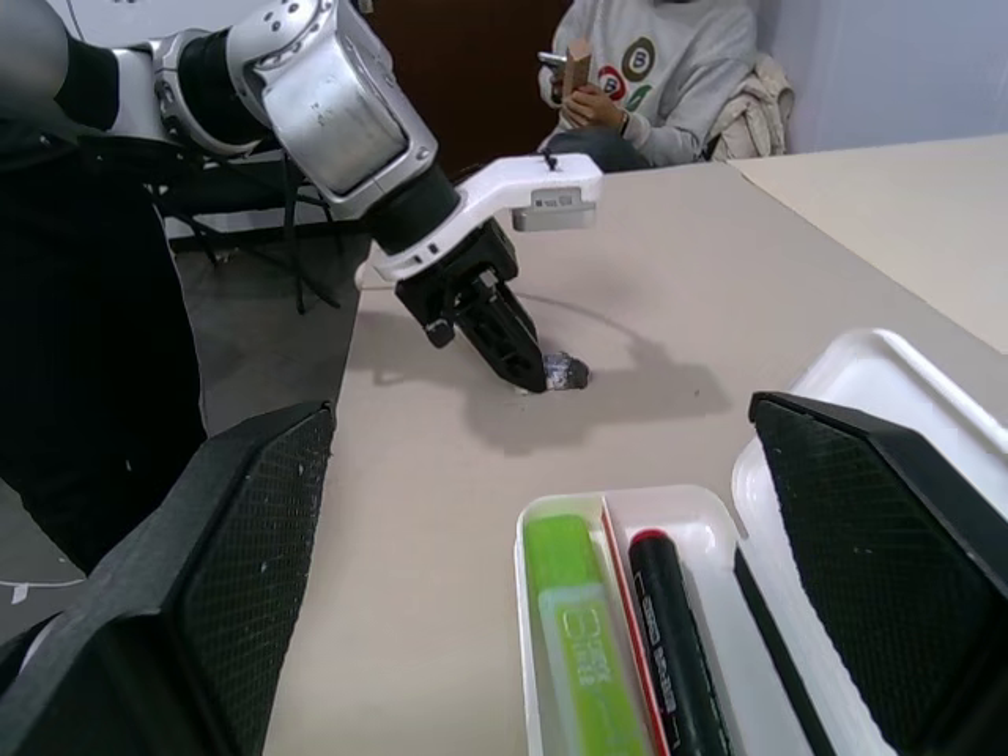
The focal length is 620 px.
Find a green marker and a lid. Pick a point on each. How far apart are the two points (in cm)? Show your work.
Green marker: at (600, 723), depth ≈ 19.0 cm
Lid: at (561, 559), depth ≈ 24.0 cm
Difference in the image plane ≈ 3.7 cm
Depth difference = 24.0 − 19.0 = 5.0 cm
Straight-line distance = √(difference in the image plane² + depth difference²) = √(3.7² + 5.0²) = 6.2 cm
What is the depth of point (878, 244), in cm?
51.1
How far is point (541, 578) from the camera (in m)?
0.235
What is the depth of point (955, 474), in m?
0.069
